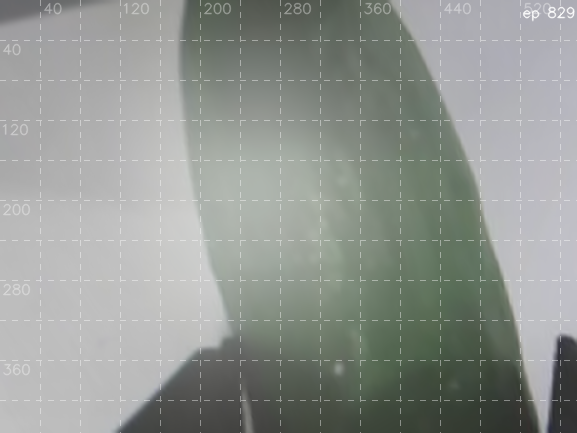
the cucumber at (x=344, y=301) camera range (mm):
104
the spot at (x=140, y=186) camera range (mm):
135
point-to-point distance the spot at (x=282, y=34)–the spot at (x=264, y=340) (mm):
37
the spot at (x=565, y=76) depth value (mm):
162
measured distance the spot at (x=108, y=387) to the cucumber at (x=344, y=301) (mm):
47
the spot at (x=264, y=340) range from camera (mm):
110
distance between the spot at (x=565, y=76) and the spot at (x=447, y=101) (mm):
27
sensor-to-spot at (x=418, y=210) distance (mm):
105
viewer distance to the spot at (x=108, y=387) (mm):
134
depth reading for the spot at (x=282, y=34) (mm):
106
